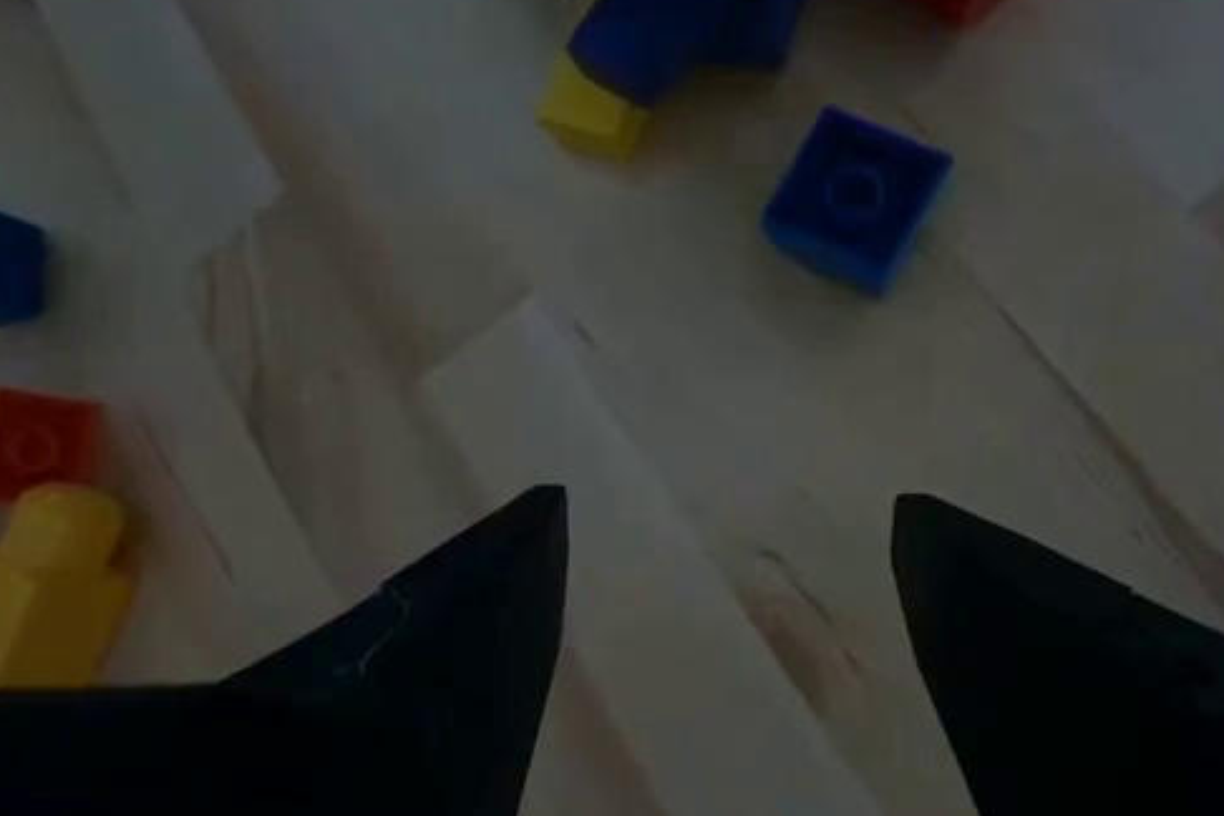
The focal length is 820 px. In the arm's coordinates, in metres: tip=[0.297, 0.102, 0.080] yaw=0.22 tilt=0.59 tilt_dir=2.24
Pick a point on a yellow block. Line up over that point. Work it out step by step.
Yellow block: at (18, 625)
Spot straight below the gripper: (809, 517)
Error right in the picture ≈ -0.199 m
Error up in the picture ≈ -0.029 m
Picture right, in the arm's axes = (cos(yaw), sin(yaw)) = (cos(0.22), sin(0.22)) = (0.976, 0.218)
Picture up, in the arm's axes = (-sin(yaw), cos(yaw)) = (-0.218, 0.976)
Move = error right · picture right + error up · picture up = -0.199 · (0.976, 0.218) + (-0.029) · (-0.218, 0.976) = (-0.188, -0.072) m
New position = tip + move = (0.297, 0.102) + (-0.188, -0.072) = (0.109, 0.030) m
Length of the move = √((-0.188)² + (-0.072)²) = 0.201 m
Already lined up (within 0.02 m)? 0.201 ≥ 0.02, so no
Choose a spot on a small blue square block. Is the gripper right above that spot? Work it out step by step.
Small blue square block: at (865, 182)
Spot straight below the gripper: (809, 517)
Error right in the picture ≈ 0.016 m
Error up in the picture ≈ 0.076 m
Picture right, in the arm's axes = (cos(yaw), sin(yaw)) = (cos(0.22), sin(0.22)) = (0.976, 0.218)
Picture up, in the arm's axes = (-sin(yaw), cos(yaw)) = (-0.218, 0.976)
Move = error right · picture right + error up · picture up = 0.016 · (0.976, 0.218) + 0.076 · (-0.218, 0.976) = (-0.001, 0.078) m
New position = tip + move = (0.297, 0.102) + (-0.001, 0.078) = (0.296, 0.180) m
Length of the move = √((-0.001)² + 0.078²) = 0.078 m
Lined up (within 0.02 m)? 0.078 ≥ 0.02, so no
